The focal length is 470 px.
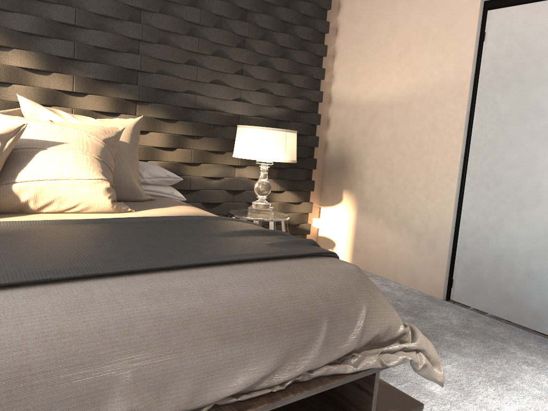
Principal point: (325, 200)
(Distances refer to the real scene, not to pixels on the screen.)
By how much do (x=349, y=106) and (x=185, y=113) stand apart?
144cm

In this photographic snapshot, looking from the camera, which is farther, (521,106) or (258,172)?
(258,172)

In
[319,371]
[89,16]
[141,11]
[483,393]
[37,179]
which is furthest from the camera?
[141,11]

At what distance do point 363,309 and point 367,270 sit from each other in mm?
2322

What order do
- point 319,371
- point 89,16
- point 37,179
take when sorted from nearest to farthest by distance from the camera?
1. point 319,371
2. point 37,179
3. point 89,16

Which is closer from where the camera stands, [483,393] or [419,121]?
[483,393]

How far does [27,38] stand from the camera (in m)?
2.72

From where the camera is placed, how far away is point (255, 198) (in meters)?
3.87

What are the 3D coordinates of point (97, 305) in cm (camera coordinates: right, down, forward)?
(-57, 26, 118)

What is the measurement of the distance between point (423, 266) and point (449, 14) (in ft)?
6.03

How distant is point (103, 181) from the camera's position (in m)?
2.08

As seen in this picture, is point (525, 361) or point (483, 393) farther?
point (525, 361)

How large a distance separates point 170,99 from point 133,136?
802 millimetres

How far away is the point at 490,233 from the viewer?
3173mm

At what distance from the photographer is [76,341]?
1.09 meters

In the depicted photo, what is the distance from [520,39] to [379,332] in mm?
2256

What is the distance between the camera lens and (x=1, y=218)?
182cm

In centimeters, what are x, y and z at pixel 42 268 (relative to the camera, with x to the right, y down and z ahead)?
(-76, 18, 125)

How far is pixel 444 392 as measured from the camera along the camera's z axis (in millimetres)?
2061

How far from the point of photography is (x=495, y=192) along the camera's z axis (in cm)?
315

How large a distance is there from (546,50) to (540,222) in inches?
41.5

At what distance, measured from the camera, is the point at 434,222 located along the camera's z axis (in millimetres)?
3461

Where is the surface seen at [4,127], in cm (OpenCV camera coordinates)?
(-126, -29, 184)
